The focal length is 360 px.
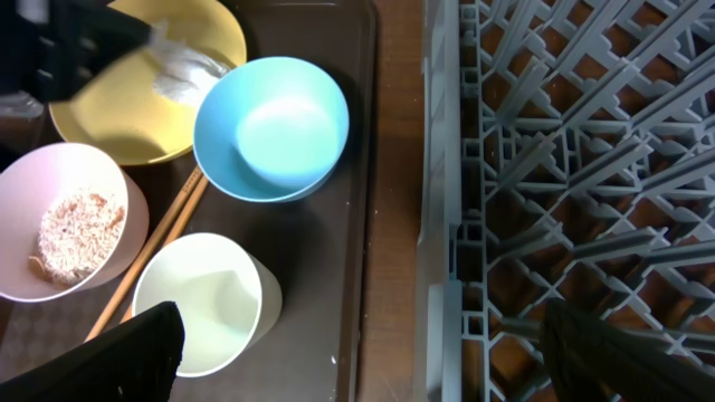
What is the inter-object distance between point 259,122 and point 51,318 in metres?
0.231

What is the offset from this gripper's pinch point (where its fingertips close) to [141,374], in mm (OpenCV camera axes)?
(-47, 4, -15)

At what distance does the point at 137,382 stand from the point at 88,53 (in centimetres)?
22.3

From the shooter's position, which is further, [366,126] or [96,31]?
[366,126]

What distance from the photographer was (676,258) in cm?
23.3

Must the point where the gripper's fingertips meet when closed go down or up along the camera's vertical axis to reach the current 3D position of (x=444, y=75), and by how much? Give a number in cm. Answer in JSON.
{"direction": "up", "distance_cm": 11.0}

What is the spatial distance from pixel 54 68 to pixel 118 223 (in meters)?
0.126

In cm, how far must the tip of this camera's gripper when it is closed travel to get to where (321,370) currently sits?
19.3

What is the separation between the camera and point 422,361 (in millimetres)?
233

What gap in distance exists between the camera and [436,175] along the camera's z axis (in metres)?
0.223

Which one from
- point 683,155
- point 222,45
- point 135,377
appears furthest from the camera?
point 222,45

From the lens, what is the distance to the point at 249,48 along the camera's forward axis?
0.345m

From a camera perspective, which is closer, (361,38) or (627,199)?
(627,199)

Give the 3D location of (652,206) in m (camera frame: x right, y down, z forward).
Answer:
(0.225, 0.005, 0.270)

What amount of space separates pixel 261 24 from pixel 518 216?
0.294 m

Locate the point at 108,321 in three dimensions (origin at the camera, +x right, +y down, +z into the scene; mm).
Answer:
(-194, 96, 285)

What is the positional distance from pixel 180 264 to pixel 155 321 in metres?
0.153

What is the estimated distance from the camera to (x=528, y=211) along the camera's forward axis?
276 millimetres

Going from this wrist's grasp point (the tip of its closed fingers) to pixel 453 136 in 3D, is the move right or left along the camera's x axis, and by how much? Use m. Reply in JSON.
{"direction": "right", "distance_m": 0.055}

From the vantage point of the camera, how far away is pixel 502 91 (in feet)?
1.005

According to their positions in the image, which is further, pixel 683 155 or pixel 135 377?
pixel 683 155

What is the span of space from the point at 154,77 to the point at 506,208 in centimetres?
32.8

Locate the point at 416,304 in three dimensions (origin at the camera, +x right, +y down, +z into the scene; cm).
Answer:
(4.6, 7.8, 27.1)

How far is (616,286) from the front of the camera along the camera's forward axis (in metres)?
0.252

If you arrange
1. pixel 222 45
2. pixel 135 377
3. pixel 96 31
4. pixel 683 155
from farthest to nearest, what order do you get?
pixel 222 45 → pixel 683 155 → pixel 96 31 → pixel 135 377

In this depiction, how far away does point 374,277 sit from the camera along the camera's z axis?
0.921 feet

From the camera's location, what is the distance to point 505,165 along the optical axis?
258 millimetres
